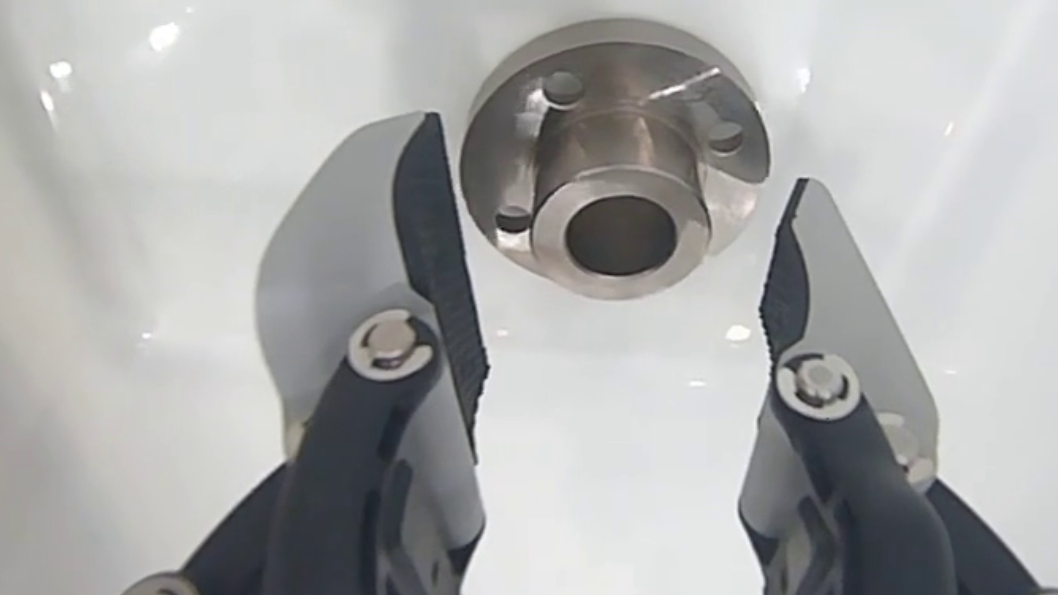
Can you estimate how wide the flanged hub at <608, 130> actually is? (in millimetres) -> The real-world width of the flanged hub at <608, 130> is close to 53 millimetres.
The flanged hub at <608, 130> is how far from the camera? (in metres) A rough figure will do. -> In this image, the depth of the flanged hub at <608, 130> is roughly 0.13 metres.
